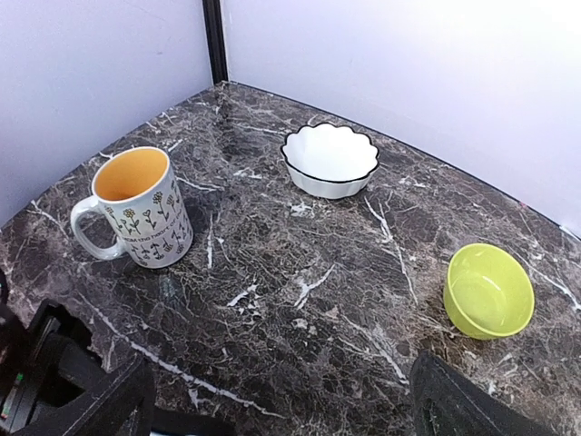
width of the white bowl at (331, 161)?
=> 13.0 centimeters
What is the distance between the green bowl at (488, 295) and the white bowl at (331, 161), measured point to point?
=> 29.4 centimeters
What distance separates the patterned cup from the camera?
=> 28.6 centimeters
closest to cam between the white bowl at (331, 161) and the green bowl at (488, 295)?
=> The green bowl
